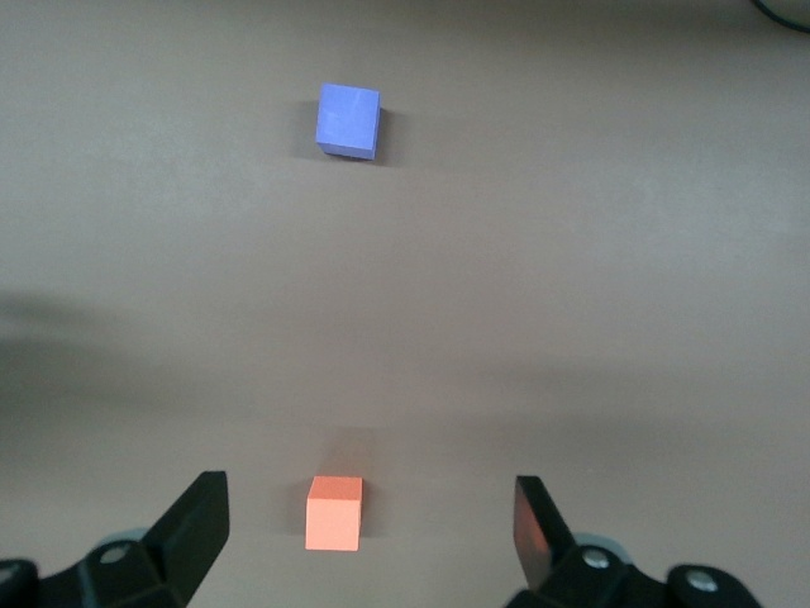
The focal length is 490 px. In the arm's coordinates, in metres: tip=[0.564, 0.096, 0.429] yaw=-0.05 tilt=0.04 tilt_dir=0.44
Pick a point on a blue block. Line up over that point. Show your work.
Blue block: pixel (349, 108)
Spot straight below the gripper: (384, 320)
Error right in the picture ≈ -0.031 m
Error up in the picture ≈ 0.229 m
Picture right, in the arm's axes = (cos(yaw), sin(yaw)) = (cos(-0.05), sin(-0.05)) = (0.999, -0.050)
Picture up, in the arm's axes = (-sin(yaw), cos(yaw)) = (0.050, 0.999)
Move = error right × picture right + error up × picture up = -0.031 × (0.999, -0.050) + 0.229 × (0.050, 0.999) = (-0.020, 0.230) m
New position = tip + move = (0.564, 0.096) + (-0.020, 0.230) = (0.544, 0.326) m
Length of the move = √((-0.020)² + 0.230²) = 0.231 m
Already lined up (within 0.02 m)? 0.231 ≥ 0.02, so no
